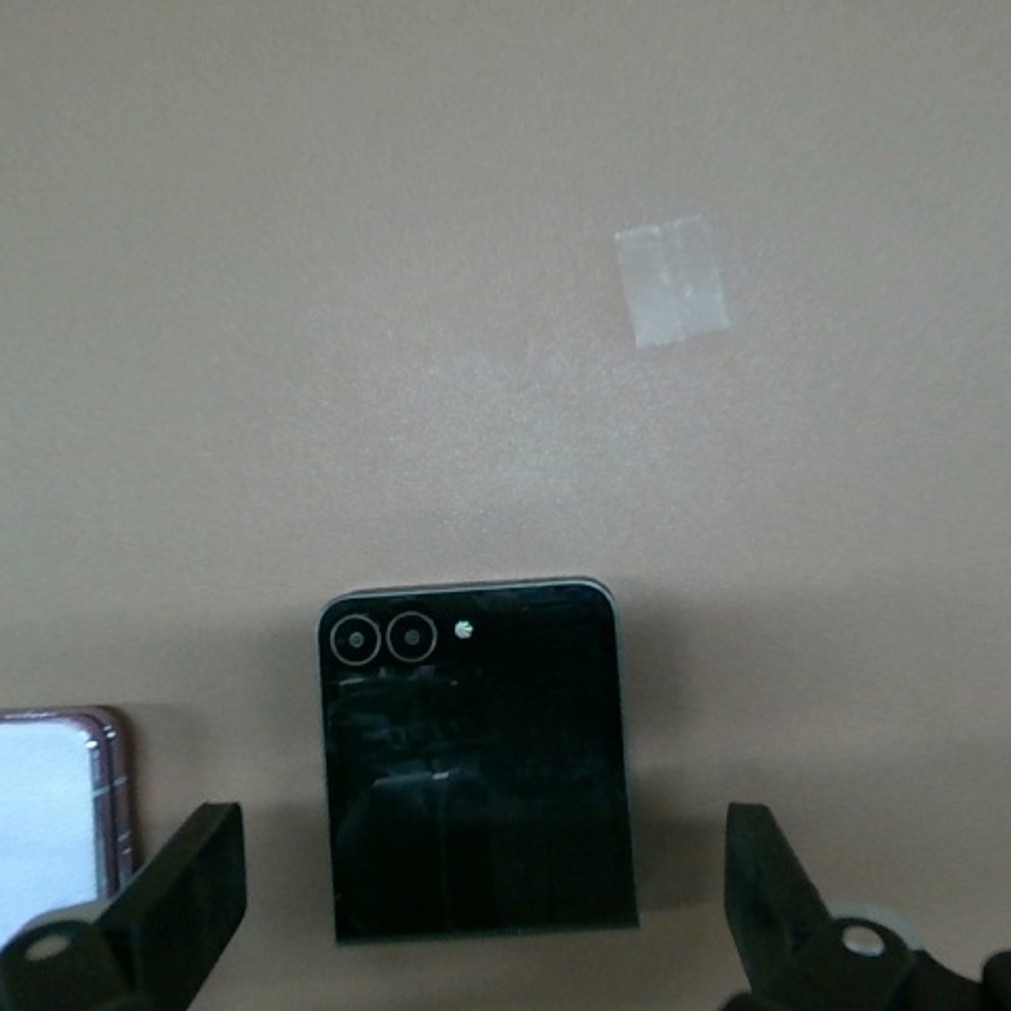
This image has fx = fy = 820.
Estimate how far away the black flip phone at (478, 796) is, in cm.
18.4
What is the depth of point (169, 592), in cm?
20.6
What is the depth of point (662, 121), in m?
0.204
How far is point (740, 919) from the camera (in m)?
0.137
